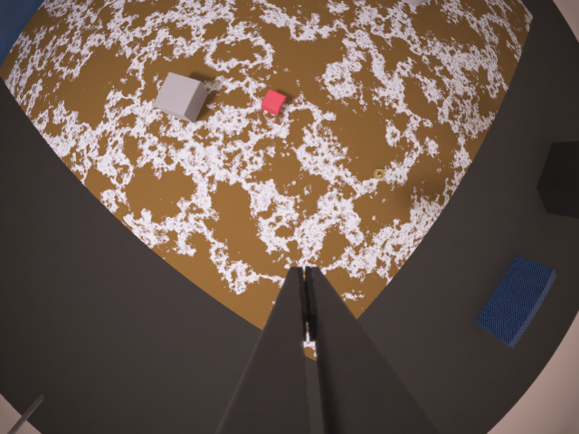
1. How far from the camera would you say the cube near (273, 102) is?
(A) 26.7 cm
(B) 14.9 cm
(A) 26.7 cm
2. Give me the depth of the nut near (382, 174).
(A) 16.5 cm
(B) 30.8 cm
(B) 30.8 cm
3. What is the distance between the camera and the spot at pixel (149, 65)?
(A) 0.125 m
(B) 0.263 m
(B) 0.263 m
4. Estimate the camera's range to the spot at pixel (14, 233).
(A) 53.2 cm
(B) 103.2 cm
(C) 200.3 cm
(B) 103.2 cm
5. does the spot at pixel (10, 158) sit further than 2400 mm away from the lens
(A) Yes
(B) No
(B) No
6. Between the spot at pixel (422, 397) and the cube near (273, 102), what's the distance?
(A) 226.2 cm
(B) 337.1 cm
(A) 226.2 cm
